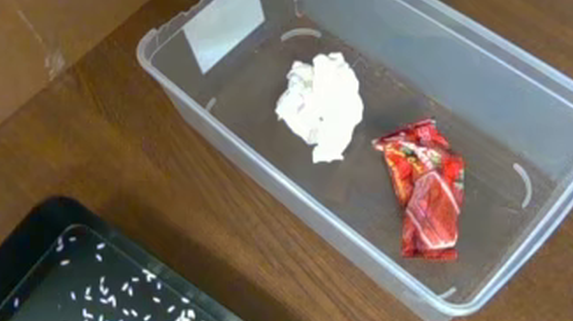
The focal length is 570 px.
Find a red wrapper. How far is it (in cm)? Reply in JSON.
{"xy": [426, 167], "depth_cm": 43.9}
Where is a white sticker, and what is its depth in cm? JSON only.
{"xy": [231, 18], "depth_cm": 50.7}
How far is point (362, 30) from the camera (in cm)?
51.3
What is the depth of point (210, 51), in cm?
51.1
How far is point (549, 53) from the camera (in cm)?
51.6
